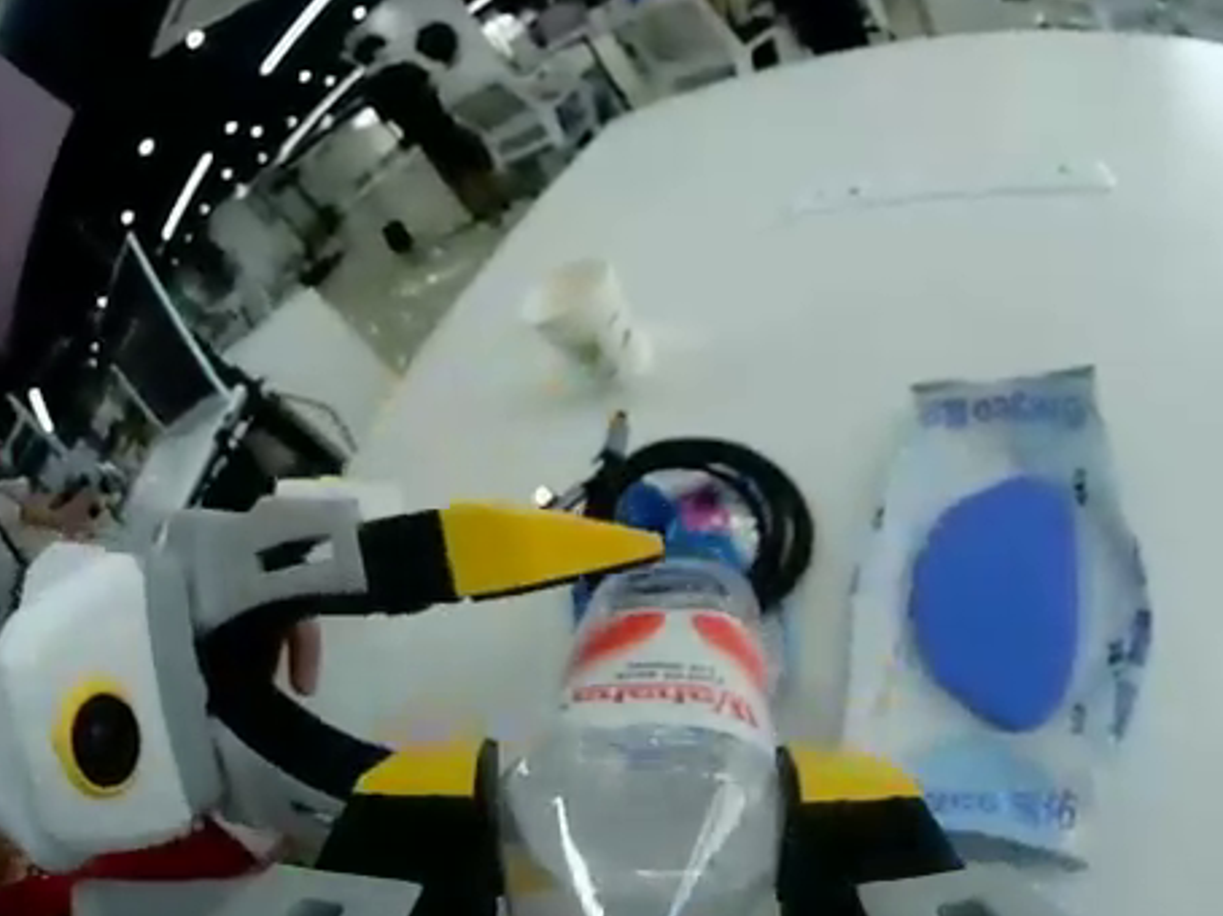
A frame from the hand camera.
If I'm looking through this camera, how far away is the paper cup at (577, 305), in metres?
Around 0.348 meters.

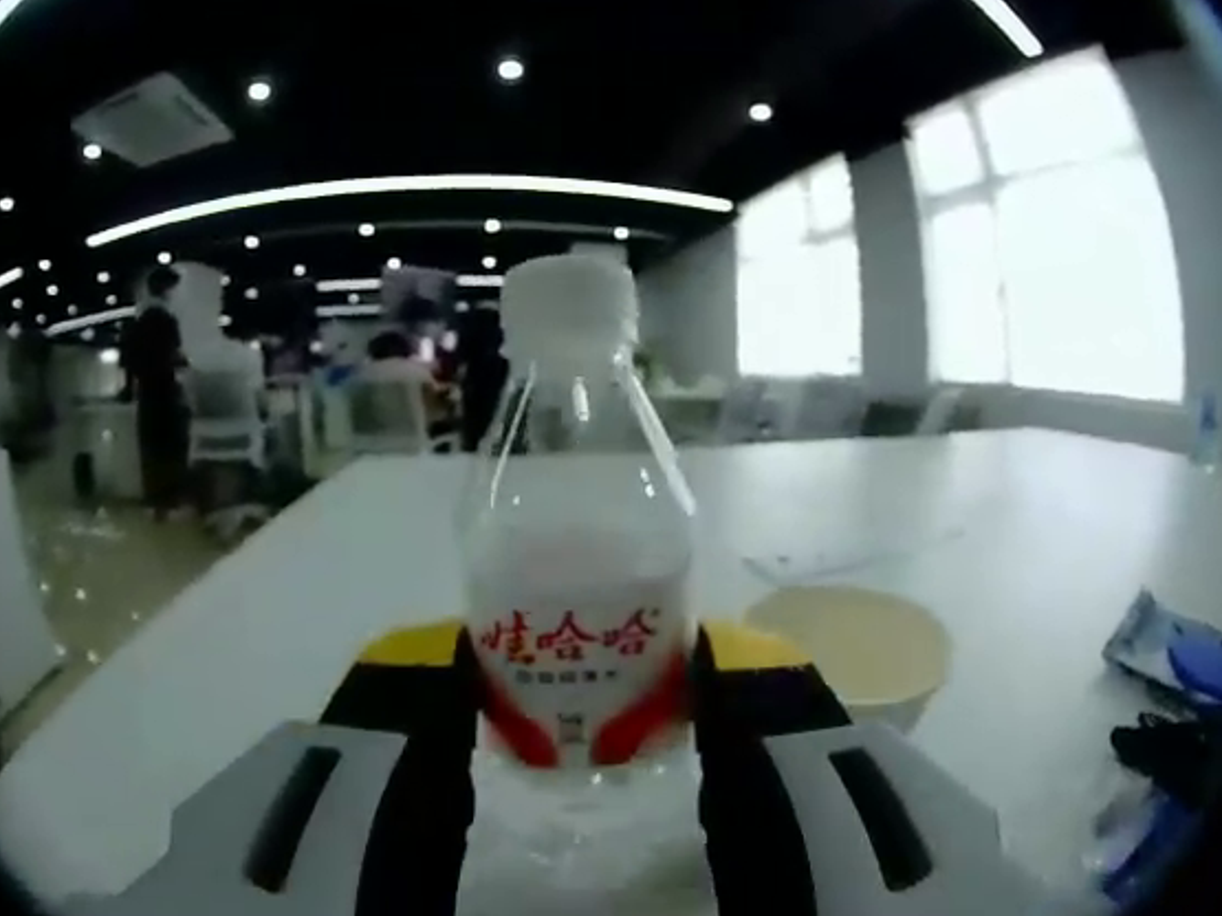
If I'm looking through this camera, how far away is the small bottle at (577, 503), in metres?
Around 0.086 meters.

